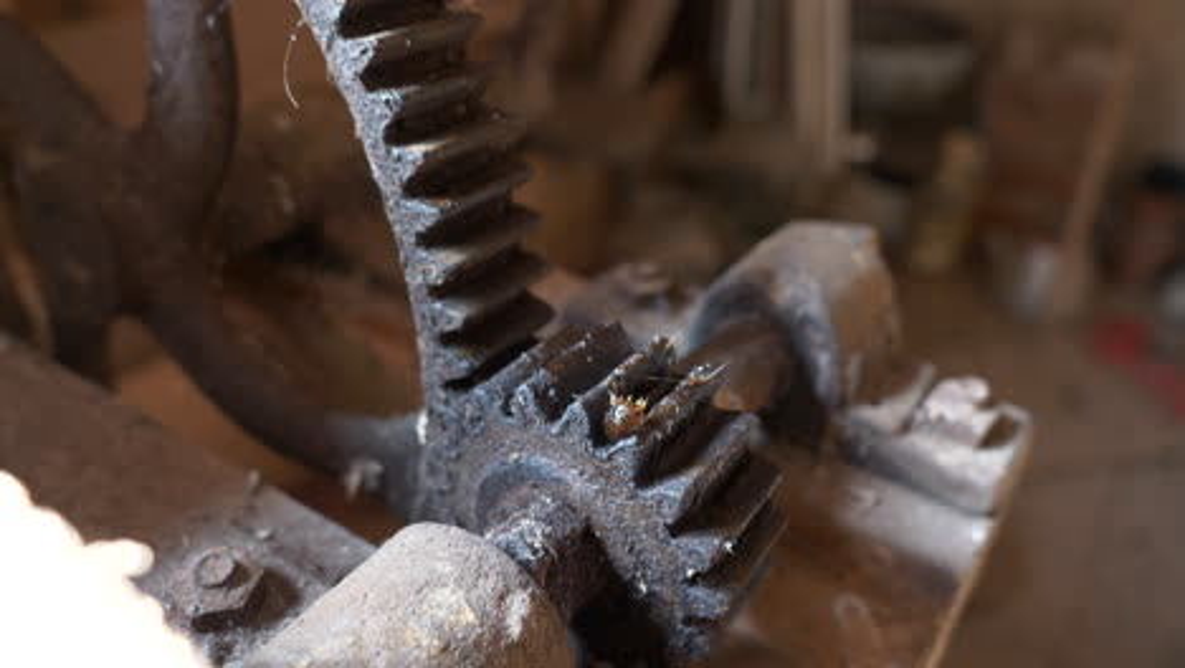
how wide would u say the curved metal arm at 272,390 is
(in centimeters) Format: JSON
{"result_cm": 2.6}

Tell me if the dusty metal part at 814,304 is wider than 12 cm. Format: JSON
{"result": false}

distance camera the nut at 224,590
(in centimeters) Format: JSON
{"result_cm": 49.9}

Give your best guess for how wide the nut at 224,590 is. (in centimeters) Format: JSON
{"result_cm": 2.3}

Tell me the distance between the camera and the dusty metal part at 814,304. (in centimeters) Format: JSON
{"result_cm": 59.5}

Which one is more in the foreground, the gear tooth at 408,31 or the curved metal arm at 272,390? Format: JSON
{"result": "gear tooth"}

